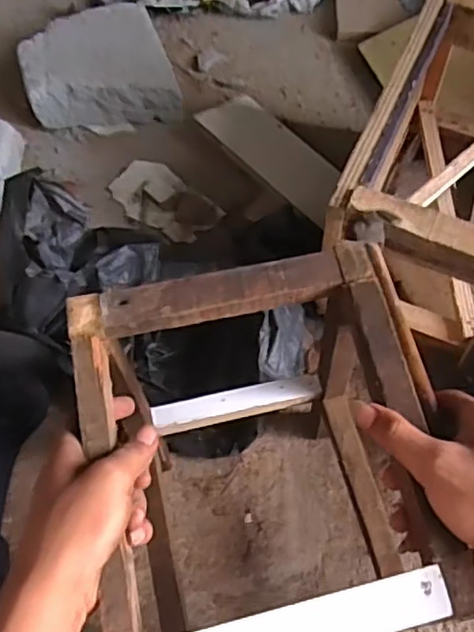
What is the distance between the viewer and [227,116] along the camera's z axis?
95.9 cm

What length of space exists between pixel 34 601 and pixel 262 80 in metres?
0.868

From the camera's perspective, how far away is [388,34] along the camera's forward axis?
37.92 inches

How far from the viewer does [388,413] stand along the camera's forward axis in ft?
1.279

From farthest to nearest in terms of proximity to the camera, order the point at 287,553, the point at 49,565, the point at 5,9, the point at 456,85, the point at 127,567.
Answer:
the point at 5,9 → the point at 456,85 → the point at 287,553 → the point at 127,567 → the point at 49,565

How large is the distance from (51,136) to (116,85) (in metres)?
0.122

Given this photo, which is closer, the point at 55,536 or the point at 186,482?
the point at 55,536

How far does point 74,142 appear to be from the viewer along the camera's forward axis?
0.970 meters

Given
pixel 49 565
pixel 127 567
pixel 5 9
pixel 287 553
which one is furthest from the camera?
pixel 5 9

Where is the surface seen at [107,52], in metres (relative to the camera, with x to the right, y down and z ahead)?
(-0.183, -0.374, 0.958)

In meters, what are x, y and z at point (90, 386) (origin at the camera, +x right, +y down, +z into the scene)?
(-0.094, 0.046, 0.416)

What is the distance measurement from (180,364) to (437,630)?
400 millimetres

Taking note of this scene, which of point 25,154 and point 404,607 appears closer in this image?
point 404,607

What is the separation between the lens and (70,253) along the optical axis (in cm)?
72.6

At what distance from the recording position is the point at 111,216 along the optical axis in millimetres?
884

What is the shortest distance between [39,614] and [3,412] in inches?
15.87

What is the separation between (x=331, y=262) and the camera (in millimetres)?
454

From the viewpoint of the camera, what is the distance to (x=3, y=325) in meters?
0.750

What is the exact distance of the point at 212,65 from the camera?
3.386ft

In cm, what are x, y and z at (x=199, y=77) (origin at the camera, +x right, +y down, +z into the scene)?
(-5.8, -37.0, 103.7)

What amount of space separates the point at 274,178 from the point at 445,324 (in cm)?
33.9

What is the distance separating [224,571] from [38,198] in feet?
1.452

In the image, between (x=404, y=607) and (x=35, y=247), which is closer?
(x=404, y=607)
